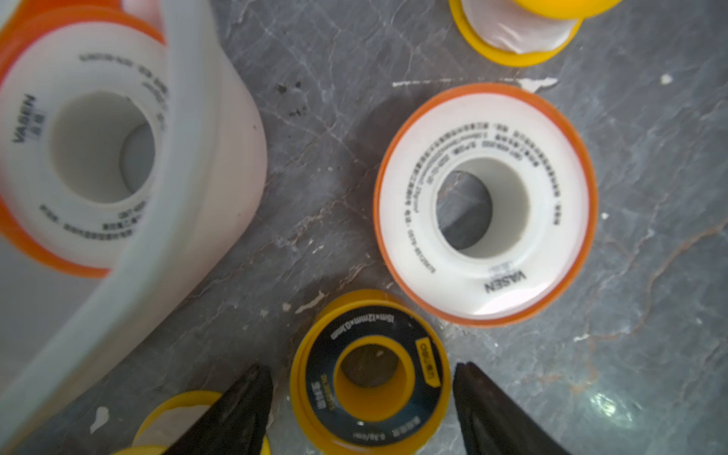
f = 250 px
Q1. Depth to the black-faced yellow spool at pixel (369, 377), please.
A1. roughly 4.2 inches

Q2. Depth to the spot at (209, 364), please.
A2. roughly 4.1 inches

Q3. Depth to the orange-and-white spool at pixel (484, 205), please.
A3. roughly 4.1 inches

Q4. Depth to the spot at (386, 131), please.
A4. roughly 4.1 inches

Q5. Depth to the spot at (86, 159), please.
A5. roughly 3.2 inches

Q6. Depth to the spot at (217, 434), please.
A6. roughly 2.4 inches

